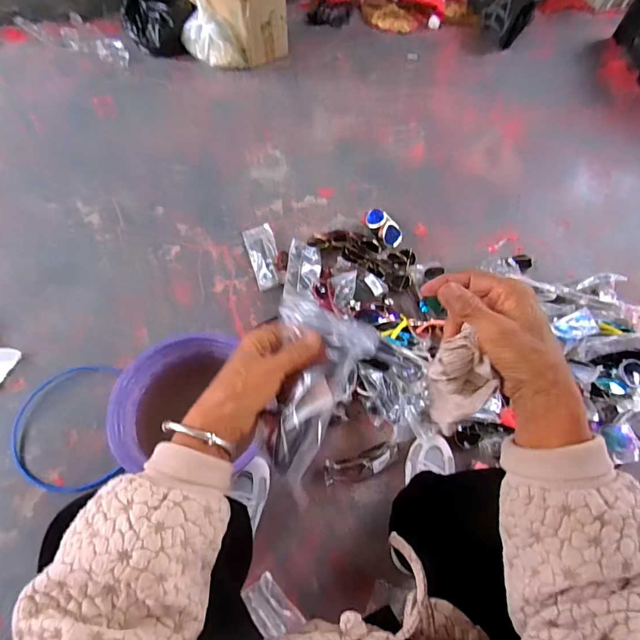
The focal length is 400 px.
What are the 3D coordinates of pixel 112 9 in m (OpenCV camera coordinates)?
(-0.786, -1.177, 1.537)

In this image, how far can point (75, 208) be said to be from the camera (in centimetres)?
108.5

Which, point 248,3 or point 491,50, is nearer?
point 248,3

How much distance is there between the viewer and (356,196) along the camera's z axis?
1.132 metres

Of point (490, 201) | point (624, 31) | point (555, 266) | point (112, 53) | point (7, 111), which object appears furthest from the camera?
point (624, 31)

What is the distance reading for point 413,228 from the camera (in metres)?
1.085

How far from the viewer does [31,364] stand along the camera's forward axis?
2.808 feet

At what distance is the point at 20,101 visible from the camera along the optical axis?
129.7 centimetres

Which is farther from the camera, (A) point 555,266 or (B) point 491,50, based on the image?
(B) point 491,50

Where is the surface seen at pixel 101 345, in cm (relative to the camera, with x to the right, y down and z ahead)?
(-48.2, 5.6, 88.7)

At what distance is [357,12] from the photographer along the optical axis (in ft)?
5.382

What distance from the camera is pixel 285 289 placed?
0.942m

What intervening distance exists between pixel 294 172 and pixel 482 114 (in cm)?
73.4

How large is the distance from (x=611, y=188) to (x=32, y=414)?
1.628 meters

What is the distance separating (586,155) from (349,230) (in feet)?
2.764

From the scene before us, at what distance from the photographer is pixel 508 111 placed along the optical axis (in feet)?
4.621

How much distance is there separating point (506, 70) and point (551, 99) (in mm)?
213

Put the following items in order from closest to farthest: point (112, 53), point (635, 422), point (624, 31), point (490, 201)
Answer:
point (635, 422)
point (490, 201)
point (112, 53)
point (624, 31)

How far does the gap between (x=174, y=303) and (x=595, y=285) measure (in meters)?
1.046

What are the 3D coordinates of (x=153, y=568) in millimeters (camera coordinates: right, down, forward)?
(-110, 165, 261)

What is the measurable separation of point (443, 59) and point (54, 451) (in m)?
1.770

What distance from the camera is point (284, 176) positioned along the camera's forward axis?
1.176 metres
